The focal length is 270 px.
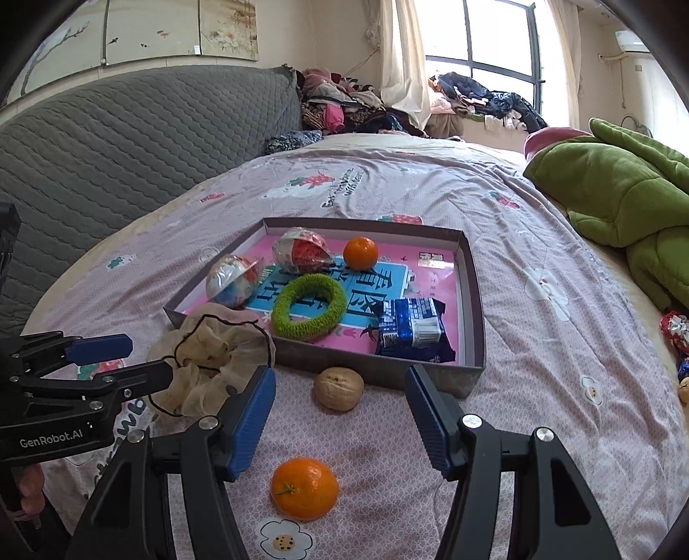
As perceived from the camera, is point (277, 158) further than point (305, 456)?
Yes

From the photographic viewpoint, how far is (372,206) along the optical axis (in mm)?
462

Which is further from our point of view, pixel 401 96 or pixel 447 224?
pixel 401 96

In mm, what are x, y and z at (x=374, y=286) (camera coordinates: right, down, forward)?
(34, -16, 281)

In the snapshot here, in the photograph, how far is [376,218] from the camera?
42.5 centimetres

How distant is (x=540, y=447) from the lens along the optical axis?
0.177ft

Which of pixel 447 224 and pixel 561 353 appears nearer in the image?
pixel 561 353

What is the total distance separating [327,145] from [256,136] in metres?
0.373

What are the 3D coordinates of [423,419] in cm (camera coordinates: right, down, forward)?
(3.0, 4.3, 8.8)

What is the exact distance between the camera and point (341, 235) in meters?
0.366

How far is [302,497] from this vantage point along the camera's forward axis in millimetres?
109

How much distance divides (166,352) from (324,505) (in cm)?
15.1

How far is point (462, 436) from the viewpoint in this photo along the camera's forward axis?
0.069 meters

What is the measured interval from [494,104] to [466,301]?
9.445ft

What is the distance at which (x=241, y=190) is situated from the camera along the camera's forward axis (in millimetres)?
602

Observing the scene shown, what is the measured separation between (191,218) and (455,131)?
2.565 m

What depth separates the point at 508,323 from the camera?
223mm

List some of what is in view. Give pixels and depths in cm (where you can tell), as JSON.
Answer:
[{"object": "beige gauze scrunchie", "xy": [211, 349], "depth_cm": 17.6}, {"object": "grey quilted headboard", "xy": [129, 142]}, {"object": "loose orange", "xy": [305, 489], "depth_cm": 11.2}, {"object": "shallow grey tray", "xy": [388, 368], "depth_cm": 17.5}, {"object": "walnut", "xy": [338, 388], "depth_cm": 16.8}]
